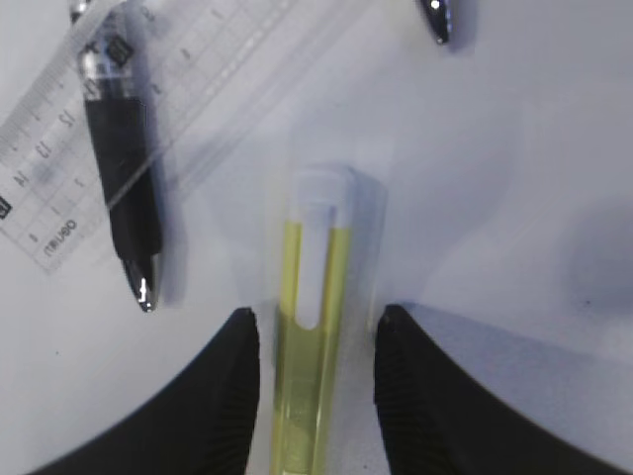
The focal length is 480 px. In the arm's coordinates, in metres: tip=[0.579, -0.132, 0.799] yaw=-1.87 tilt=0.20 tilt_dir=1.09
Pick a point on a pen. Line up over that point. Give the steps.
Pen: at (123, 178)
Going straight down, the gripper lands at: (313, 320)
Offset right in the image ≈ -0.045 m
Offset up in the image ≈ 0.034 m
Image right, in the arm's axes = (cos(yaw), sin(yaw)) = (cos(-1.87), sin(-1.87)) = (-0.295, -0.956)
Image up, in the arm's axes = (-sin(yaw), cos(yaw)) = (0.956, -0.295)
Move = offset right * image right + offset up * image up = -0.045 * (-0.295, -0.956) + 0.034 * (0.956, -0.295) = (0.046, 0.033) m
Target = tip + move = (0.579, -0.132) + (0.046, 0.033) = (0.625, -0.099) m
Length of the move = sqrt(0.046^2 + 0.033^2) = 0.057 m
Lined up before the move (within 0.02 m)? 0.057 >= 0.02, so no
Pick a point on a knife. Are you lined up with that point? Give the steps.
Knife: at (315, 266)
Going straight down, the gripper lands at: (313, 320)
Offset right in the image ≈ 0.001 m
Offset up in the image ≈ 0.018 m
Image right, in the arm's axes = (cos(yaw), sin(yaw)) = (cos(-1.87), sin(-1.87)) = (-0.295, -0.956)
Image up, in the arm's axes = (-sin(yaw), cos(yaw)) = (0.956, -0.295)
Move = offset right * image right + offset up * image up = 0.001 * (-0.295, -0.956) + 0.018 * (0.956, -0.295) = (0.017, -0.006) m
Target = tip + move = (0.579, -0.132) + (0.017, -0.006) = (0.596, -0.138) m
Length of the move = sqrt(0.017^2 + (-0.006)^2) = 0.018 m
Lined up (within 0.02 m)? 0.018 < 0.02, so yes
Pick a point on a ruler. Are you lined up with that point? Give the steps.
Ruler: at (188, 88)
Going straight down, the gripper lands at: (313, 320)
Offset right in the image ≈ -0.029 m
Offset up in the image ≈ 0.055 m
Image right, in the arm's axes = (cos(yaw), sin(yaw)) = (cos(-1.87), sin(-1.87)) = (-0.295, -0.956)
Image up, in the arm's axes = (-sin(yaw), cos(yaw)) = (0.956, -0.295)
Move = offset right * image right + offset up * image up = -0.029 * (-0.295, -0.956) + 0.055 * (0.956, -0.295) = (0.061, 0.011) m
Target = tip + move = (0.579, -0.132) + (0.061, 0.011) = (0.640, -0.121) m
Length of the move = sqrt(0.061^2 + 0.011^2) = 0.062 m
Lined up (within 0.02 m)? 0.062 >= 0.02, so no
